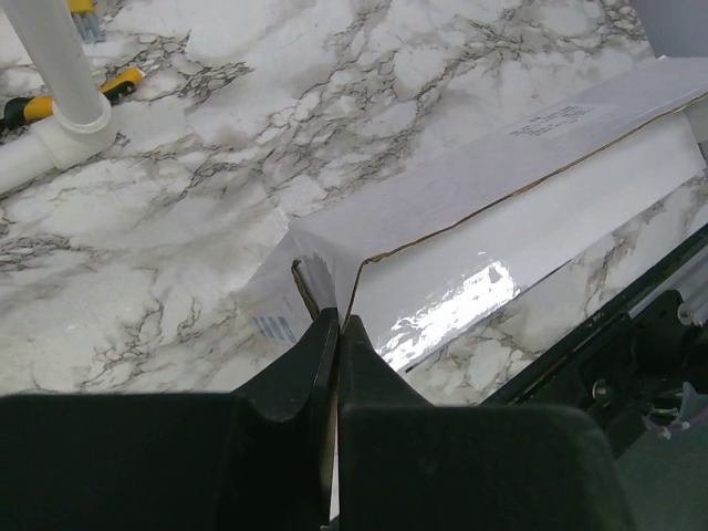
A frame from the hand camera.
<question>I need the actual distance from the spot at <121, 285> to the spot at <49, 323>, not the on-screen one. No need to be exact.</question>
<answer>I get 2 inches.</answer>
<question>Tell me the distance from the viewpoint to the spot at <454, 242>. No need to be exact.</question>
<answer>Roughly 7 inches from the viewpoint.</answer>
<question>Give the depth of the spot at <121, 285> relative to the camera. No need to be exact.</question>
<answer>I'd say 13 inches.</answer>
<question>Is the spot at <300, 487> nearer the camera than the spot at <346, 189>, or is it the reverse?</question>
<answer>Closer: the spot at <300, 487></answer>
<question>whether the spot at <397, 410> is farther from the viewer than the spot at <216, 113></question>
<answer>no</answer>
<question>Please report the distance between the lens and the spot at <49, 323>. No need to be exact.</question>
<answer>12 inches.</answer>
